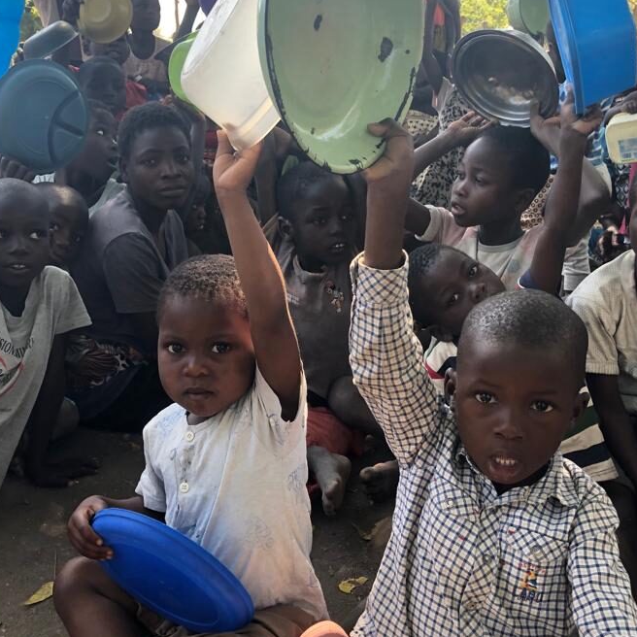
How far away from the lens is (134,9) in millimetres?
5454

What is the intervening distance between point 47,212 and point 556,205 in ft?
5.72

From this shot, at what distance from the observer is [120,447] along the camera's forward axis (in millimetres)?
3137

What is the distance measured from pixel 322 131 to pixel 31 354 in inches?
72.7

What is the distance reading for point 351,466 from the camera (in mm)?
2759

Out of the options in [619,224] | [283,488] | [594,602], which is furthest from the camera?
[619,224]

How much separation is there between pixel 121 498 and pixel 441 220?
166cm

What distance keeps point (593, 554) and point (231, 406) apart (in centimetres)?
86

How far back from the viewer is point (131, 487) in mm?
2823

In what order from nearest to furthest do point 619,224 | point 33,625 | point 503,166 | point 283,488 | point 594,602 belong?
point 594,602
point 283,488
point 33,625
point 503,166
point 619,224

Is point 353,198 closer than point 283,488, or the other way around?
point 283,488

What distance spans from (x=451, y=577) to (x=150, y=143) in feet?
8.08

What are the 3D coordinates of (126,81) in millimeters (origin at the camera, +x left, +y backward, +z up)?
(1245, -4864, 1542)

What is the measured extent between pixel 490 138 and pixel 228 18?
5.73 ft

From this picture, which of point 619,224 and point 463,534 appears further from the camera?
point 619,224

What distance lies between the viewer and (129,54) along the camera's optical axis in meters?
5.39

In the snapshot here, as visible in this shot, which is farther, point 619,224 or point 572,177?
point 619,224

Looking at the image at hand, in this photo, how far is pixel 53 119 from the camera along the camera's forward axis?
130 inches

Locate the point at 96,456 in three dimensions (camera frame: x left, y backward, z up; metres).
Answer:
(0.90, -3.04, -0.56)

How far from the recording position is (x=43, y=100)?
10.6ft

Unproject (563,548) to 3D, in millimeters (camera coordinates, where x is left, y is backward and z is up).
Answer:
(-442, -1350, -414)

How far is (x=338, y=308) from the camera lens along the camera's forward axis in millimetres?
2982

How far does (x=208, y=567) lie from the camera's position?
5.01 feet
